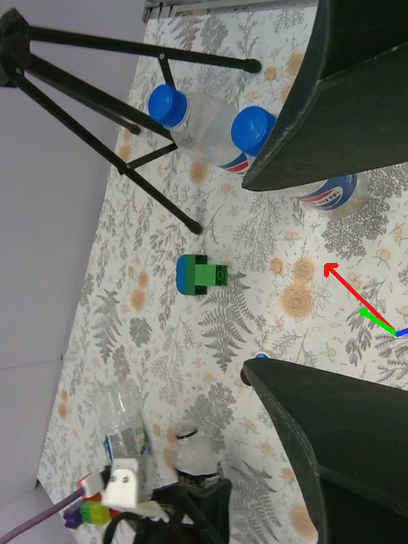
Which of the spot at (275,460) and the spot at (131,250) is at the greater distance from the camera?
The spot at (131,250).
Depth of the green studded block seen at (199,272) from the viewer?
50.4 centimeters.
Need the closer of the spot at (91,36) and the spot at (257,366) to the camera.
The spot at (257,366).
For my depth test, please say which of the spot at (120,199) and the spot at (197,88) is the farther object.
The spot at (120,199).
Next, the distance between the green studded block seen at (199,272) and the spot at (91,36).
31.5 centimeters.
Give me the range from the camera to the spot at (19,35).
30.4 centimeters.
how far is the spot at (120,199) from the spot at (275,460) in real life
53.3 centimeters.
